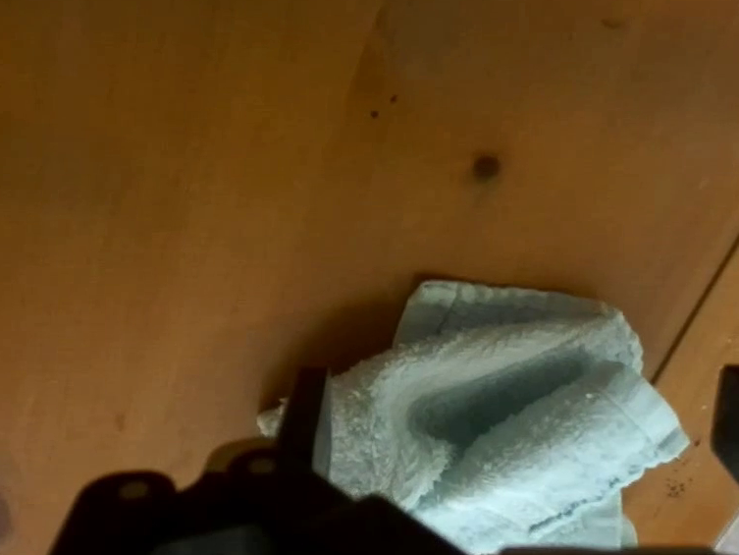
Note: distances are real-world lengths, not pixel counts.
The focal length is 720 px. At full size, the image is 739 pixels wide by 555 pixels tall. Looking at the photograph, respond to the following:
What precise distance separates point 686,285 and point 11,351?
0.243 m

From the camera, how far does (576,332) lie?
253 millimetres

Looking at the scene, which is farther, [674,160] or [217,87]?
[674,160]

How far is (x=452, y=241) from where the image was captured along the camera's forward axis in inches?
9.90

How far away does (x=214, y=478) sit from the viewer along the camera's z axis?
0.117 m

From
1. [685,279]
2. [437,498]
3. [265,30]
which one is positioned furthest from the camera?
[685,279]

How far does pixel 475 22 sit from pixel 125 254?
13.3 cm

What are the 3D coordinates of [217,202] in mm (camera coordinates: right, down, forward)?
(-49, -24, 234)

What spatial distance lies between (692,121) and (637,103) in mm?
22

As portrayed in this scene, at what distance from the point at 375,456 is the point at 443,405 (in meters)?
0.034

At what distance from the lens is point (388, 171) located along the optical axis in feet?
0.782

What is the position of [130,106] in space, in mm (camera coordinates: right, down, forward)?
(-71, -51, 219)

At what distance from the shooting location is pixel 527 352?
253 mm

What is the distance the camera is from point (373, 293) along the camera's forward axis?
0.835 ft

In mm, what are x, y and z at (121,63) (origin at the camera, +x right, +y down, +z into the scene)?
(-72, -62, 214)

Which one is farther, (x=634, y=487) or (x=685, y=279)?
(x=634, y=487)

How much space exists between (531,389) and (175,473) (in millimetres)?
136

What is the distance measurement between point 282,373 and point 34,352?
83 millimetres

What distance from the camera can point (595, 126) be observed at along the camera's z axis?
0.794 ft

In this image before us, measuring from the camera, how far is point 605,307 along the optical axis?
26.8 cm

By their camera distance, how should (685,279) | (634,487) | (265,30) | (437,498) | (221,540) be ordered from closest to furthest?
(221,540) → (265,30) → (437,498) → (685,279) → (634,487)

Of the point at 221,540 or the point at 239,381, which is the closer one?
the point at 221,540

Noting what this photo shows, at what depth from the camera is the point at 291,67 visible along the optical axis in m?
0.221
